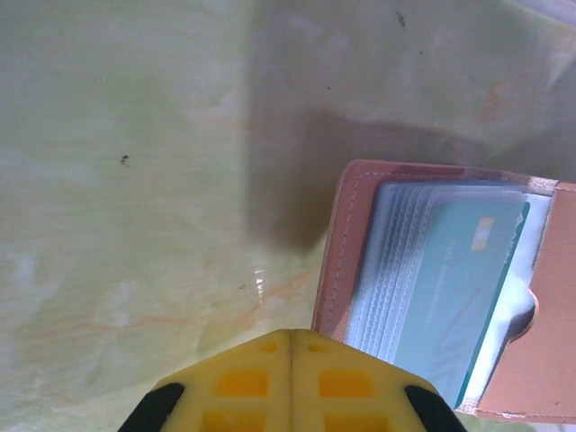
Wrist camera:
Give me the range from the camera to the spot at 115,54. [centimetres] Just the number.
6.6
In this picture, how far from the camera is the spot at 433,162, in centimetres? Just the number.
11.6
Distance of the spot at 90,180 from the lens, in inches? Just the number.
2.8
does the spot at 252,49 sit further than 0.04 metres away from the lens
Yes
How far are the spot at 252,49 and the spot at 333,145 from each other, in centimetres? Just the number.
3.2
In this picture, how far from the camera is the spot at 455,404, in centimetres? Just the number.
13.4
